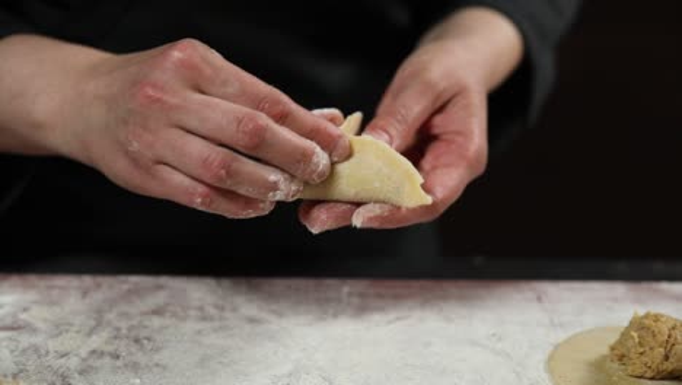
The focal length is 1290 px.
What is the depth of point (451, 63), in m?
0.811
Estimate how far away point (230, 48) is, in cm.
84.3
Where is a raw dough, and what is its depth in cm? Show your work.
Pixel: (370, 174)
Edges: (306, 185), (423, 181)
Apparent size = √((423 − 306)² + (185 − 181)²) = 117 px
Actual size ≈ 6.6 cm
Distance from the camera = focal length × actual size ÷ apparent size = 1290 × 6.6 ÷ 117 = 72.8 cm
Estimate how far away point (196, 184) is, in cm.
69.1
